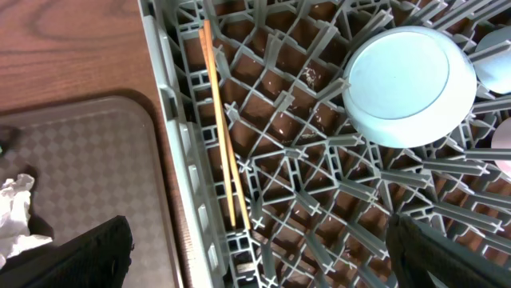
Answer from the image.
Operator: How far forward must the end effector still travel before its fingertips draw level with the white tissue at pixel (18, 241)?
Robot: Roughly 15.2 cm ahead of the tips.
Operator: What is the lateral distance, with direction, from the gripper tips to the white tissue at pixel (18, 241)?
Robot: 27.5 cm to the left or so.
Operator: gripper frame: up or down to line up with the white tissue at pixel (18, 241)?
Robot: Shift down.
